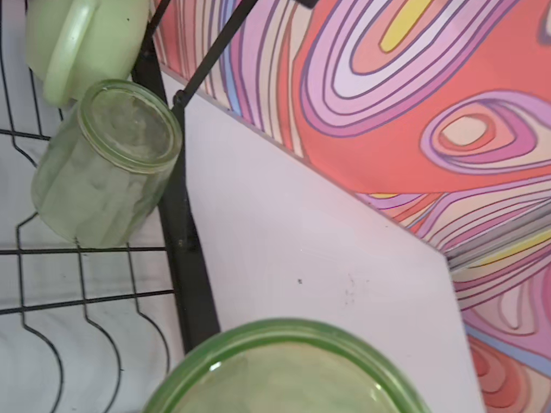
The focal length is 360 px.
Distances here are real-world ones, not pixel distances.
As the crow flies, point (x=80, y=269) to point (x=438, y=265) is 63.5 centimetres.
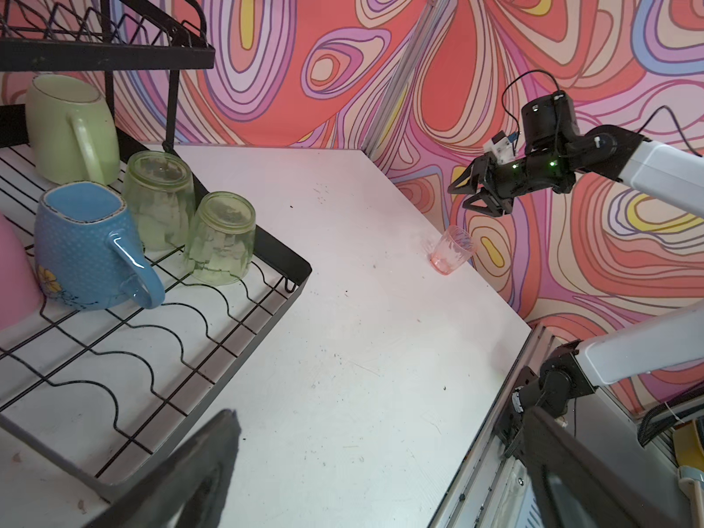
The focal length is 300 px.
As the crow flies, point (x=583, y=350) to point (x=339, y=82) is 76.7 centimetres.
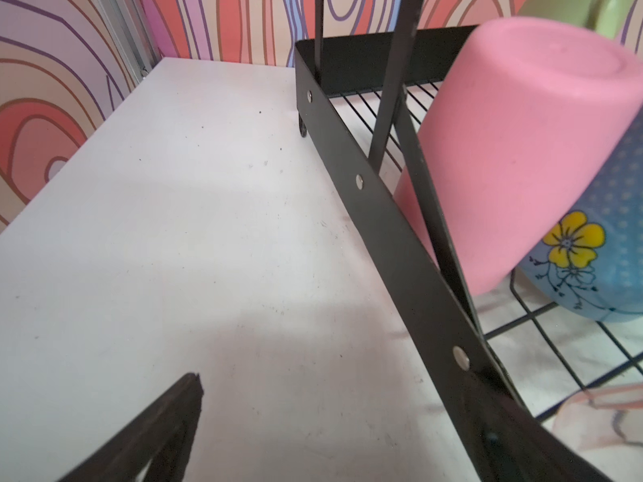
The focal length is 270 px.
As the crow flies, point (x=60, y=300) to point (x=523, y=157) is 25.3 centimetres.
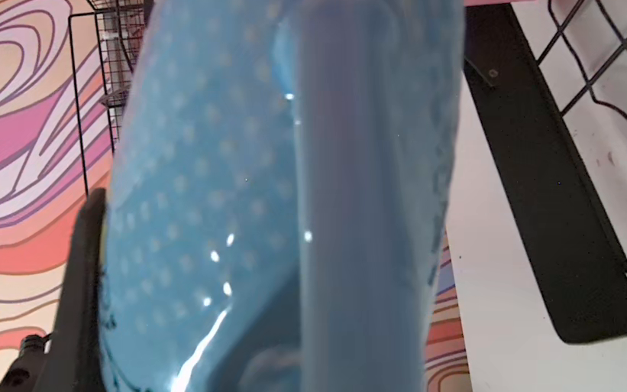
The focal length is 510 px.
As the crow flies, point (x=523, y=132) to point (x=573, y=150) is 3.0 centimetres.
